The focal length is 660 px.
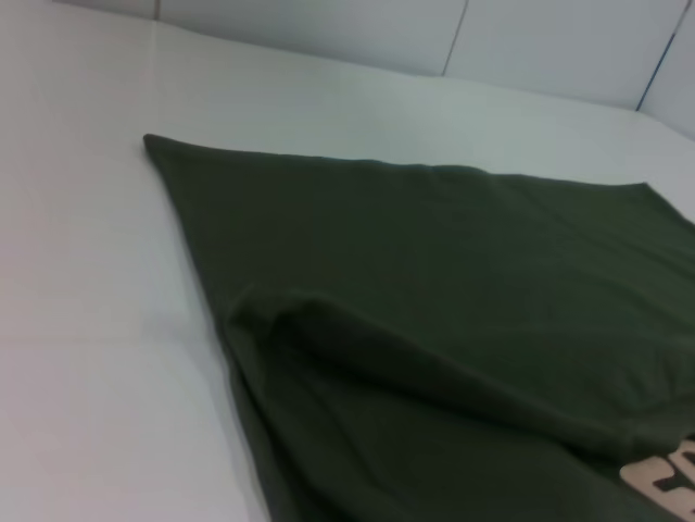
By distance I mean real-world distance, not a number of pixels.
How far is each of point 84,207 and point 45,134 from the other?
0.332ft

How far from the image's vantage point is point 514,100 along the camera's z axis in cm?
92.1

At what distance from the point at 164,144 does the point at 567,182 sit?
39.7 cm

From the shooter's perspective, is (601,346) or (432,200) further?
(432,200)

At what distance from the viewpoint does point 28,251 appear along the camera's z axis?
340mm

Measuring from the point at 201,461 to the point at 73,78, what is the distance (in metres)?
0.418

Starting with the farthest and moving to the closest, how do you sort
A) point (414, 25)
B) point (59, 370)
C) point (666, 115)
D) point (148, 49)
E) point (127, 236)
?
1. point (666, 115)
2. point (414, 25)
3. point (148, 49)
4. point (127, 236)
5. point (59, 370)

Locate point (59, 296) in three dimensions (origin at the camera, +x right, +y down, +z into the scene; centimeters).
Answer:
(-13.3, 1.5, 31.7)

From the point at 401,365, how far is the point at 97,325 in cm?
14.2

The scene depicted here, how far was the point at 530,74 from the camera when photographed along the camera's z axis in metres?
0.975

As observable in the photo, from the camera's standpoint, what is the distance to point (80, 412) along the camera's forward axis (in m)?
0.261

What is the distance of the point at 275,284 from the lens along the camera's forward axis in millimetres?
371

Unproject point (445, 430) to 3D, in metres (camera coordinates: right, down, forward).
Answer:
(0.048, 0.075, 0.302)

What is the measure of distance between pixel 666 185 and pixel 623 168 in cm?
4.9

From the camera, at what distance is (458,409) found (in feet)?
1.040

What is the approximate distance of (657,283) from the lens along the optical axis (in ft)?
1.677

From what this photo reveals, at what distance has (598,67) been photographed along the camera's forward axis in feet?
3.311

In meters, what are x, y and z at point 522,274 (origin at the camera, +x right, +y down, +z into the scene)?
(0.127, 0.007, 0.461)

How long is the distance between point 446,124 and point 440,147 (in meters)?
0.086

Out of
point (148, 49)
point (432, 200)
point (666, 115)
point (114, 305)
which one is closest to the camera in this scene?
point (114, 305)

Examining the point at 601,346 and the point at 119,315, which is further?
the point at 601,346

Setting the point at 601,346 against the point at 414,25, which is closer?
the point at 601,346

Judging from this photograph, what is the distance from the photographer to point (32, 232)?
0.356 m
